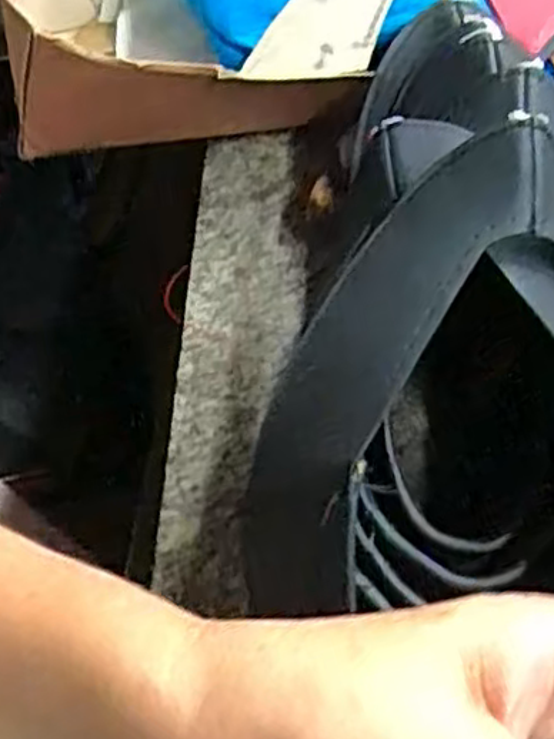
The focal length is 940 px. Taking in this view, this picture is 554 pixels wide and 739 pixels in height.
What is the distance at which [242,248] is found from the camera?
21.23 inches

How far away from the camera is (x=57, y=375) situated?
694 millimetres

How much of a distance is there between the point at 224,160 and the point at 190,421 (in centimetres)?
17.6

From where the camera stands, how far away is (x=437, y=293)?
36.2cm

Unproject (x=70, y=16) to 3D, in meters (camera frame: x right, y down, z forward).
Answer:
(-0.145, -0.248, 0.635)

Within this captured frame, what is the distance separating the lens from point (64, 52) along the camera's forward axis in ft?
1.588

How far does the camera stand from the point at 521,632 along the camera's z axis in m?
0.218

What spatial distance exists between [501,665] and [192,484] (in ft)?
0.912

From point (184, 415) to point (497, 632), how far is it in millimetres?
295

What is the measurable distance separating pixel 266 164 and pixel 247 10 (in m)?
0.092

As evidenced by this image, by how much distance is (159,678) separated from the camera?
219 mm

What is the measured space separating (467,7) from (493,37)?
0.132 ft

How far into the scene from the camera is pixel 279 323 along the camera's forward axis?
51.4 cm

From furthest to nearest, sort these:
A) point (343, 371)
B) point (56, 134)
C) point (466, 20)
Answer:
point (56, 134), point (466, 20), point (343, 371)

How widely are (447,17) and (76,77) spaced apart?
0.658 feet

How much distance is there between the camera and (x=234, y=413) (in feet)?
1.611

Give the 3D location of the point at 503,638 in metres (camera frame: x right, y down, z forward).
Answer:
(0.051, 0.059, 0.217)

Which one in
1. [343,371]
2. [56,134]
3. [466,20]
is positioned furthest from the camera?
[56,134]

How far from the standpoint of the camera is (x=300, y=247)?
537mm

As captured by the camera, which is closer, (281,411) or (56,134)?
(281,411)

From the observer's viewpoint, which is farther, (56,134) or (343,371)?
(56,134)

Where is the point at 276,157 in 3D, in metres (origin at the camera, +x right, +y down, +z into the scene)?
(0.000, -0.131, 0.568)
